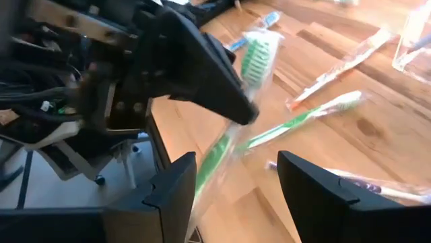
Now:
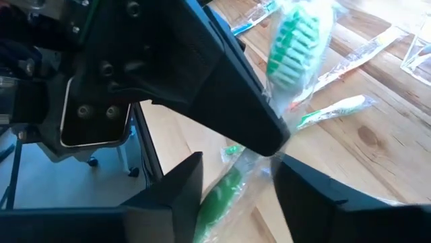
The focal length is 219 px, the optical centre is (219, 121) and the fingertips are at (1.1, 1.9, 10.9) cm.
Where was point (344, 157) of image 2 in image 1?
[345, 147]
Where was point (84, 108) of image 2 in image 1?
[120, 103]
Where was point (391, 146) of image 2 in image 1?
[389, 135]
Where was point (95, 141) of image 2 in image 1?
[127, 127]
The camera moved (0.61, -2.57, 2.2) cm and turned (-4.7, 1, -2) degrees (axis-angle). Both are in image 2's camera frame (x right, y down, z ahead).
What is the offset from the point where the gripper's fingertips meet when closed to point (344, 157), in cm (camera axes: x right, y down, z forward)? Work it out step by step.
Same point in image 1: (345, 147)
Lens distortion: small
Corrected for the turn = (345, 147) rotated by (4.7, -1, 2) degrees = (338, 133)
Parallax in y = 133 - 157 = -24 px
Pixels from centre = 133 - 121 = 12 px
Depth = (focal length · move down - pixels from centre · move ahead) / parallax = (219 · (-2.57) - 12 · 2.2) / (-24) = (-562.83 - 26.4) / (-24) = -589.23 / (-24) = 24.6 cm
Right of the camera = (x - centre x) · depth / focal length = (344 - 219) · 24.6 / 219 = 14.0 cm
Down from the camera = (y - centre y) · depth / focal length = (157 - 121) · 24.6 / 219 = 4.0 cm
From the fingertips = (right, down, depth) - fingertips = (14.0, 4.0, 24.6) - (1.1, 1.9, 10.9) = (12.9, 2.1, 13.7) cm
Would closing now pinch that exact spot? no
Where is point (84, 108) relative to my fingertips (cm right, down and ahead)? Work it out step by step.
Same point in image 1: (120, 103)
Lens distortion: small
Corrected for the turn = (120, 103) rotated by (4.7, -1, 2) degrees = (115, 81)
Parallax in x = 115 - 84 = 31 px
Pixels from centre = 115 - 219 = -104 px
Depth = (focal length · move right - pixels from centre · move ahead) / parallax = (219 · 0.61 - (-104) · 2.2) / 31 = (133.59 - (-228.8)) / 31 = 362.39 / 31 = 11.7 cm
Right of the camera = (x - centre x) · depth / focal length = (84 - 219) · 11.7 / 219 = -7.2 cm
Down from the camera = (y - centre y) · depth / focal length = (108 - 121) · 11.7 / 219 = -0.7 cm
From the fingertips = (right, down, depth) - fingertips = (-7.2, -0.7, 11.7) - (1.1, 1.9, 10.9) = (-8.3, -2.6, 0.8) cm
Would closing now pinch that exact spot? no
